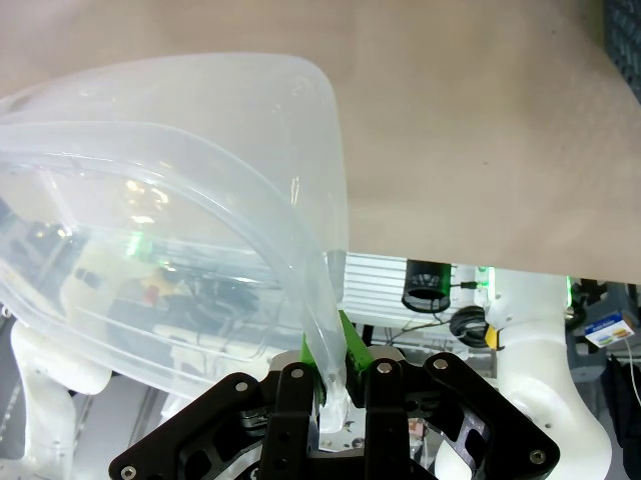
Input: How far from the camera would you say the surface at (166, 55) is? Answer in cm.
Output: 25.7 cm.
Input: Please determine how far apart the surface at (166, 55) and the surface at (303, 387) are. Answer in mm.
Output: 281 mm.
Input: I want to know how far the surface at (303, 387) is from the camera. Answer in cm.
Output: 10.8 cm.
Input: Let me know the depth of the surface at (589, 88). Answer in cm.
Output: 19.4 cm.
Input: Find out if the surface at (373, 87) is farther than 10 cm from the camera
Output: Yep.
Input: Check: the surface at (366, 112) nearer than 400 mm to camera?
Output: Yep.
